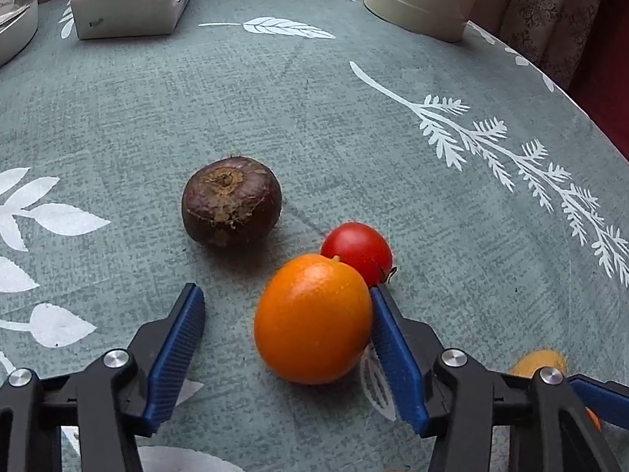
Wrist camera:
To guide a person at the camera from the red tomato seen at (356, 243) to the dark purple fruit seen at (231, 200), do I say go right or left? Left
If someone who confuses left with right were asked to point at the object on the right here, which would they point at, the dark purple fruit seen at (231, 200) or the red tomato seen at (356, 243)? The dark purple fruit
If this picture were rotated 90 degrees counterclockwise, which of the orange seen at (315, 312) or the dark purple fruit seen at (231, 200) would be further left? The dark purple fruit
